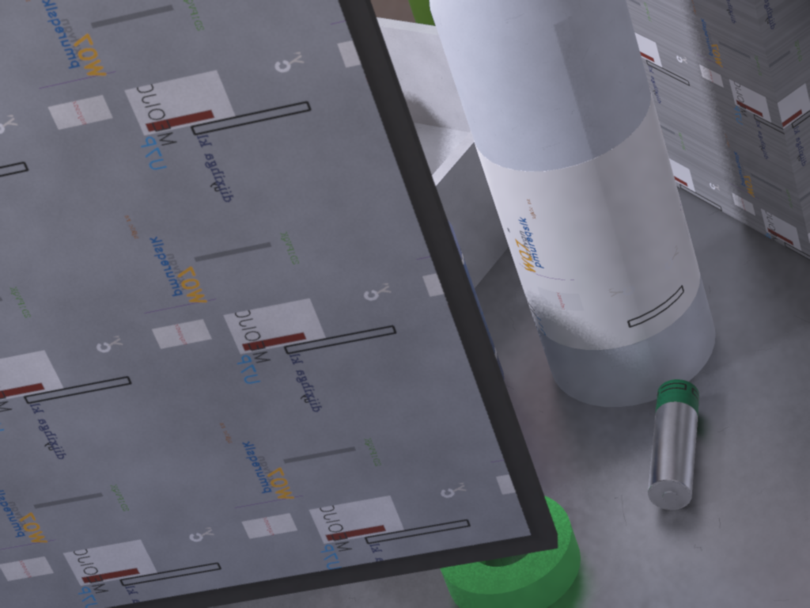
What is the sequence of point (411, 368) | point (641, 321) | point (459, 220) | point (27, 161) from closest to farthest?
point (27, 161), point (411, 368), point (641, 321), point (459, 220)

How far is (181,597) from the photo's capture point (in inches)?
40.90

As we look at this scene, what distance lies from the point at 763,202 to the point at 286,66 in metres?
0.478

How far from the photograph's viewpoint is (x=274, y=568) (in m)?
1.024

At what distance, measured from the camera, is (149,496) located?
99.9 cm

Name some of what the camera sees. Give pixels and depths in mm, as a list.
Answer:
- battery [674,445]: 1164 mm

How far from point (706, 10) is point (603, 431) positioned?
0.711 feet

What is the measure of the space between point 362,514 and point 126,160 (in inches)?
7.86

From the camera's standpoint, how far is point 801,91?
1.207m

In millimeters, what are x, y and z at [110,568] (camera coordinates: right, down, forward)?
(-125, 113, 1028)

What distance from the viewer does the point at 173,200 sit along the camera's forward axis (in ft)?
2.944

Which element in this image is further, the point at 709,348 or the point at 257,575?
the point at 709,348

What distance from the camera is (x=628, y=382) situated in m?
1.214

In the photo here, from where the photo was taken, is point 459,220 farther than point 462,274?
Yes

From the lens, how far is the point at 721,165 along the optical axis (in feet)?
4.228

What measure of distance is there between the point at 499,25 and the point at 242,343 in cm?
22.5

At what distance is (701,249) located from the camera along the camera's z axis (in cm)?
130.1

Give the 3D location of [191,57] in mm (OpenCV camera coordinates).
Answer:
(-76, -87, 855)
